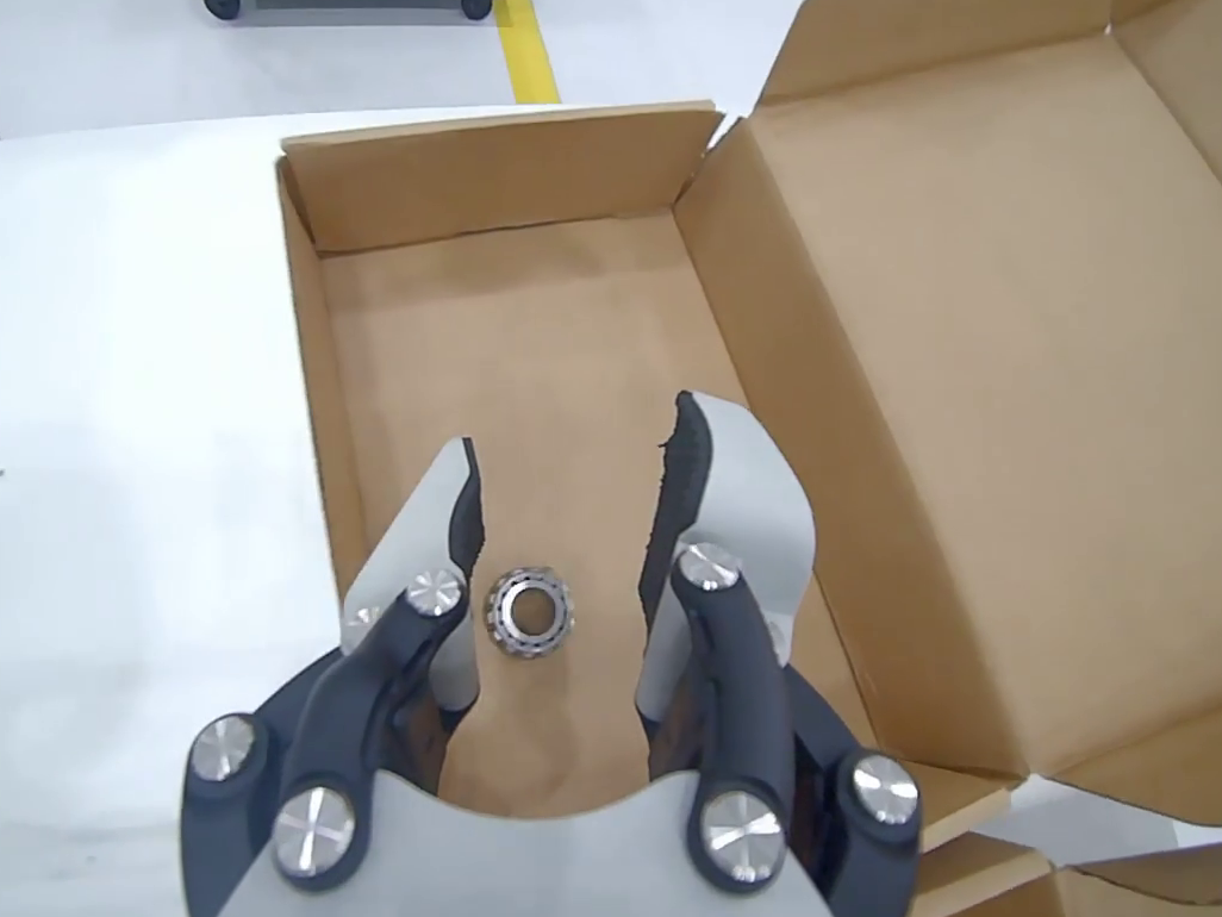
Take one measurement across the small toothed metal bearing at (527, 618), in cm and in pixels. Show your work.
Physical size ≈ 3.5 cm
Edge pixels: (524, 568), (531, 658)
Apparent size = √((531 - 524)² + (658 - 568)²) = 90 px
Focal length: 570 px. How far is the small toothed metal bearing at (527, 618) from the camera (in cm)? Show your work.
Distance from the camera = focal length × physical size / apparent size = 570 × 3.5 / 90 = 22.2 cm
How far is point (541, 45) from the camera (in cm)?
120.9
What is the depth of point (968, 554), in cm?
20.6
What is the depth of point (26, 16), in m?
1.014
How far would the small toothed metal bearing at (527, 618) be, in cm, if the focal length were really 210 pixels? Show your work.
Distance from the camera = focal length × physical size / apparent size = 210 × 3.5 / 90 = 8.2 cm
